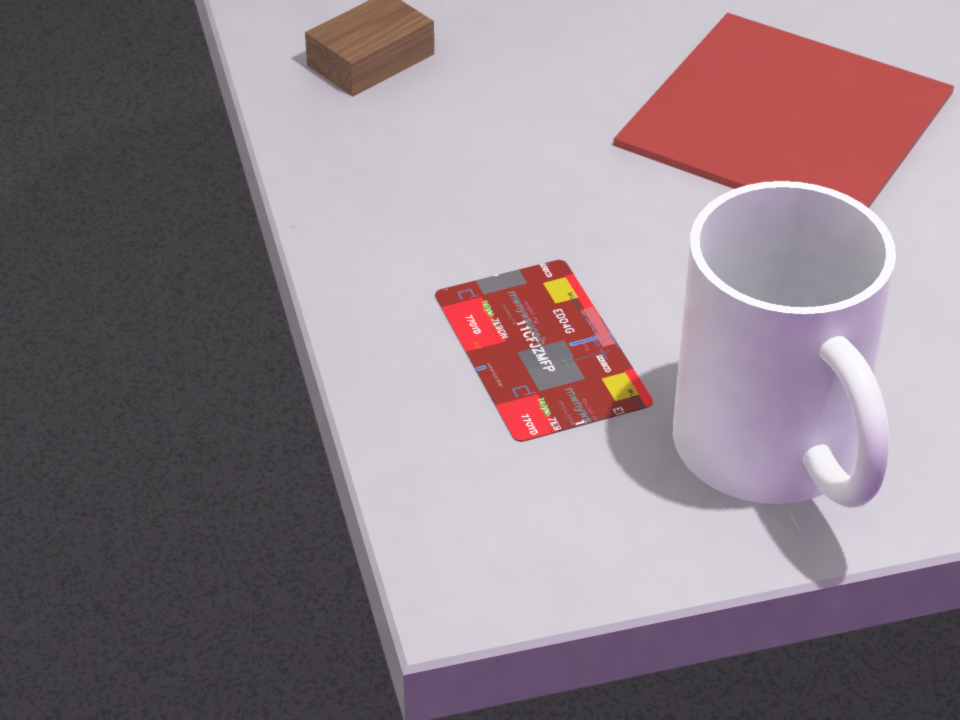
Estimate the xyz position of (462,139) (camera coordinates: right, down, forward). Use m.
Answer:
(-0.007, -0.091, 0.869)

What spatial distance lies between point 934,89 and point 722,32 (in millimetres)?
96

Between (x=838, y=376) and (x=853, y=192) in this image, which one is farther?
(x=853, y=192)

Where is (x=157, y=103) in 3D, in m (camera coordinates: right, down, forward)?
(-0.327, -0.260, 2.131)

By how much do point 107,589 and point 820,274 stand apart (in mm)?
1046

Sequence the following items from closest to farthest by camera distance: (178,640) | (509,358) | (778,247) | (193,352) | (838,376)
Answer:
(838,376) < (778,247) < (509,358) < (178,640) < (193,352)

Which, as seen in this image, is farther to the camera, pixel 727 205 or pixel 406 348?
pixel 406 348

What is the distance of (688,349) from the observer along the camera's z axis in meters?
0.70

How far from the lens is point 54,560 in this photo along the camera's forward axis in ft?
5.53

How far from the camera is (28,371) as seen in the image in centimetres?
184.5

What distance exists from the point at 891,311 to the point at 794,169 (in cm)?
8.6

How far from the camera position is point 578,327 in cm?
78.4

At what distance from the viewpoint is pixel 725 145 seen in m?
0.86

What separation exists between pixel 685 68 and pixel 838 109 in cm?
6.8

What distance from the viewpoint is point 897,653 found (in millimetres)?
1619

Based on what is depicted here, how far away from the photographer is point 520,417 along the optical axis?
2.459ft

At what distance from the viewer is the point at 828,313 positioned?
0.66 meters
